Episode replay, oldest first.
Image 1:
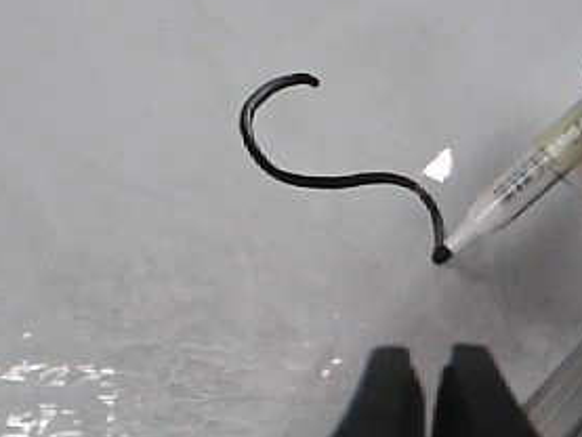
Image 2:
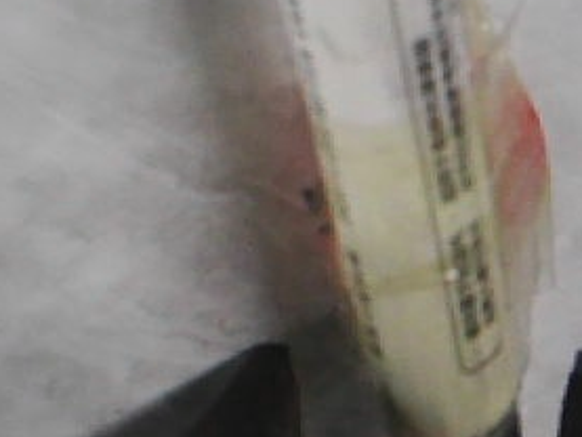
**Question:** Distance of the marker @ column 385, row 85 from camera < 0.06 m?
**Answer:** Nope

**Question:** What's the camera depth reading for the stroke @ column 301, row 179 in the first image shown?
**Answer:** 0.335 m or so.

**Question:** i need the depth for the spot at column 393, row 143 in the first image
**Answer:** Around 0.360 m.

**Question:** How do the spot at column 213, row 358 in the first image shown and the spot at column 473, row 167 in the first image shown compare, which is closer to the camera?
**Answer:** The spot at column 213, row 358 in the first image shown sits closer.

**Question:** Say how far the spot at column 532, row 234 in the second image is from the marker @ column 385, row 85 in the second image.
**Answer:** Just about 0.057 m.

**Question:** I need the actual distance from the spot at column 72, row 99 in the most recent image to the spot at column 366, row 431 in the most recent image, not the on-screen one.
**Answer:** They're about 0.062 m apart.

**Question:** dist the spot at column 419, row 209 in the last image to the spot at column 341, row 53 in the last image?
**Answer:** That's roughly 0.017 m.

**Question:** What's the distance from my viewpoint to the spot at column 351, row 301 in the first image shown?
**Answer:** Maybe 0.332 m.

